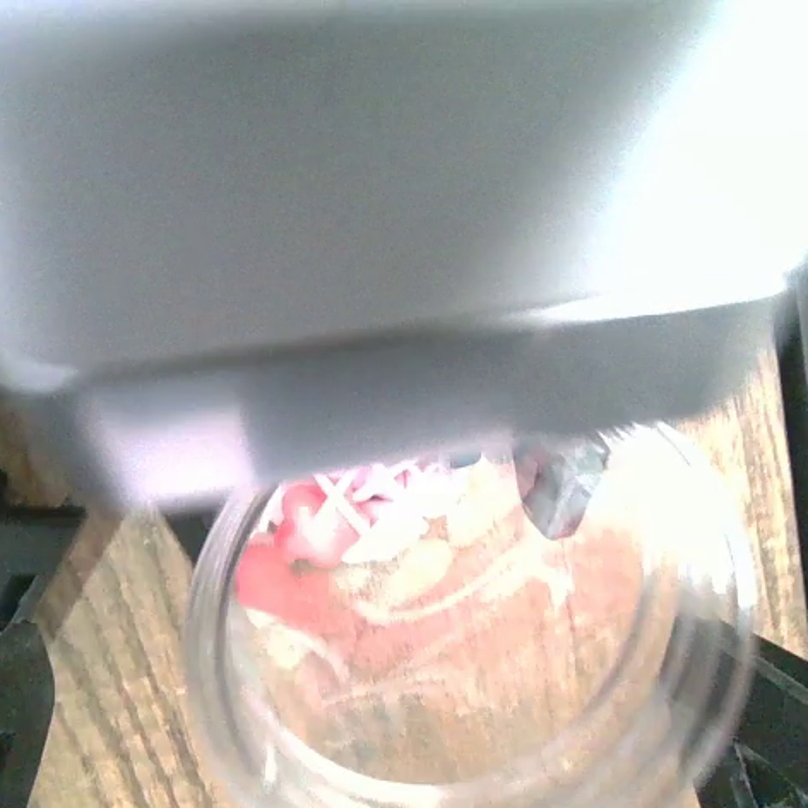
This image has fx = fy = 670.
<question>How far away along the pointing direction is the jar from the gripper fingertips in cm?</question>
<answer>9.1</answer>
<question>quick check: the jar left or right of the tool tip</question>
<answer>right</answer>
